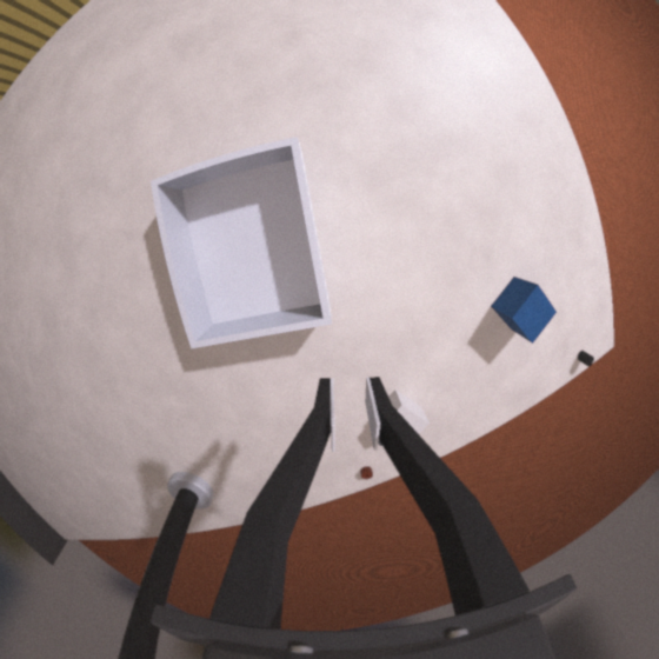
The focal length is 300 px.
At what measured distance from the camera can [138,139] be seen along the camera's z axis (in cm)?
27.8

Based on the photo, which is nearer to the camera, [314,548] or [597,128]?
[597,128]

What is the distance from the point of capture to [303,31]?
0.24m

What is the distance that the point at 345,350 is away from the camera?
38.1cm

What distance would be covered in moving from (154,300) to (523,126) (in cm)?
55.5

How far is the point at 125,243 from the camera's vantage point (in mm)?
324

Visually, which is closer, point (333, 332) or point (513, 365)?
point (333, 332)

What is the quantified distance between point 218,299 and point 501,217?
0.38 meters

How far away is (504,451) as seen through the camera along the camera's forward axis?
5.192 feet

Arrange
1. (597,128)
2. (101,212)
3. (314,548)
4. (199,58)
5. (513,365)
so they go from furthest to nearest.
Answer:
(314,548) > (597,128) > (513,365) > (101,212) > (199,58)

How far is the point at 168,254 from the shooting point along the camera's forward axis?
272mm

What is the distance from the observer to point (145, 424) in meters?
0.42

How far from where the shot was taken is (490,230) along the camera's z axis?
1.087 feet

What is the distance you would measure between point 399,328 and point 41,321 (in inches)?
23.48

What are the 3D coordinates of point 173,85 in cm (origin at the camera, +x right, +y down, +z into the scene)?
(-20.0, -31.4, 25.6)

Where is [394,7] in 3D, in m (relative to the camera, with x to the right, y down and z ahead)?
(0.087, -0.427, 0.224)

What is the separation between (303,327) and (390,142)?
0.774 ft
